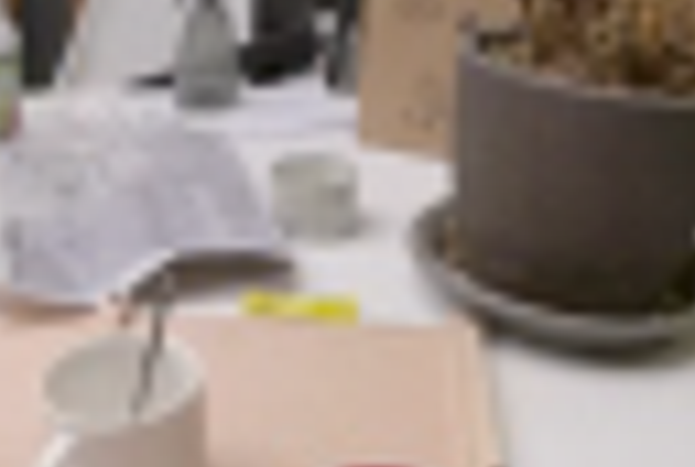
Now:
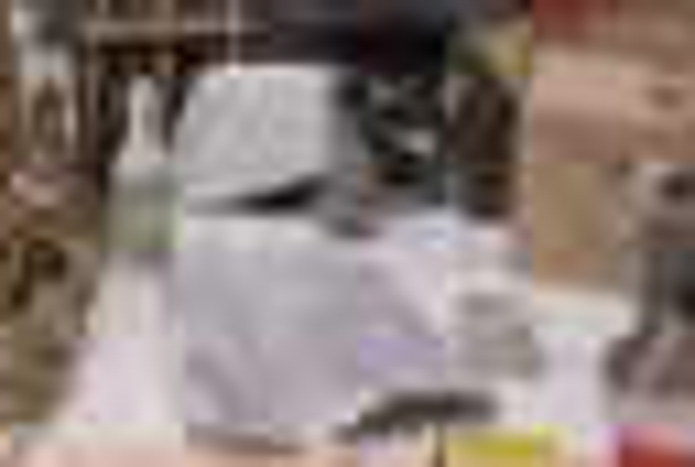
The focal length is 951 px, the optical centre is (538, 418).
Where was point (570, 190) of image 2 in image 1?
[417, 52]
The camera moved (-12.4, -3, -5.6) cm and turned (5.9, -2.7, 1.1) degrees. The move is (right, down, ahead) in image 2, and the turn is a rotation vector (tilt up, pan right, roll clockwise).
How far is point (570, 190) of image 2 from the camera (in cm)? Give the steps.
In image 1: (417, 52)
Lens distortion: too large to triangulate
Depth by eye ≈ 105.9 cm
